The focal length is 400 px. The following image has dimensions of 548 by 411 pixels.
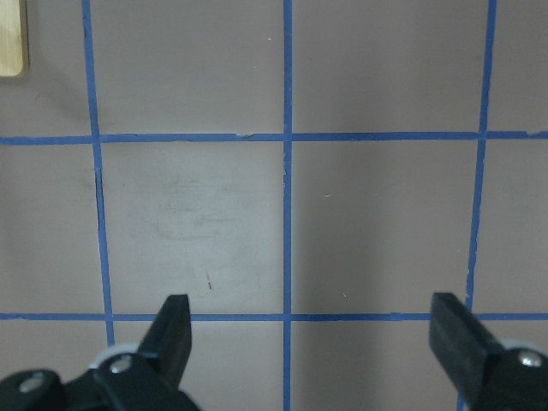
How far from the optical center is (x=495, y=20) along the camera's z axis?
1.534 feet

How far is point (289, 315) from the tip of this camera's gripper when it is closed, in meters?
0.39

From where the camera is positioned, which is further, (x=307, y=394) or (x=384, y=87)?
(x=307, y=394)

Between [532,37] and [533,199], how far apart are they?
7.66 inches

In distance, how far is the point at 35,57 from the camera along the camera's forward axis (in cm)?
48.0

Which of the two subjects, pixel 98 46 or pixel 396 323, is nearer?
pixel 98 46

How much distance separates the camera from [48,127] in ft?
1.62

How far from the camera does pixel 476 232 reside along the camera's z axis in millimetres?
510

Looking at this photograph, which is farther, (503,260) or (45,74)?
(503,260)

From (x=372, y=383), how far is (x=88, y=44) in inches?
22.29

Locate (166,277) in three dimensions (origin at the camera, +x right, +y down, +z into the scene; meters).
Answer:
(-0.150, 0.097, 0.526)

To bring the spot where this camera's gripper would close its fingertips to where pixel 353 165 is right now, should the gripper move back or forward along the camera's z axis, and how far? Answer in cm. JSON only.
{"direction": "forward", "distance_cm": 33.9}

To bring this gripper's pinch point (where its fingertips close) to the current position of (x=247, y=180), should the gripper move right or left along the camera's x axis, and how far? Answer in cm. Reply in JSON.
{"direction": "left", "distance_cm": 5.4}

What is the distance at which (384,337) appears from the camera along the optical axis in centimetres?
53.6

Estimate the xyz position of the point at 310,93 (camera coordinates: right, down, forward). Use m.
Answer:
(0.036, -0.133, 0.484)

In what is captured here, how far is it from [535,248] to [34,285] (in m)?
0.66

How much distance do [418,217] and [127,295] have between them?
0.39 meters

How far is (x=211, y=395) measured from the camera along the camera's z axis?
553 mm

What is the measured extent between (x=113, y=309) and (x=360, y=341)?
332 millimetres

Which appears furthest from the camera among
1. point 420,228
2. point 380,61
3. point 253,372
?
point 253,372

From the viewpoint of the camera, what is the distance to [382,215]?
1.667ft

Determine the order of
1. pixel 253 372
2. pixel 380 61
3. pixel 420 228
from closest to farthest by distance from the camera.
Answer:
1. pixel 380 61
2. pixel 420 228
3. pixel 253 372

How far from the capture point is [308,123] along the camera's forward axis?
49.0cm

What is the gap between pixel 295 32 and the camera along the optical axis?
472 millimetres

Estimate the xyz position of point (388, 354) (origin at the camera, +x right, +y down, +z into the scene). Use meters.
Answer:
(0.145, 0.202, 0.540)

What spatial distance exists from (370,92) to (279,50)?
12.0cm

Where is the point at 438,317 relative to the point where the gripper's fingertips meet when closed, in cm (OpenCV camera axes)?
(4.2, 0.0, -2.3)
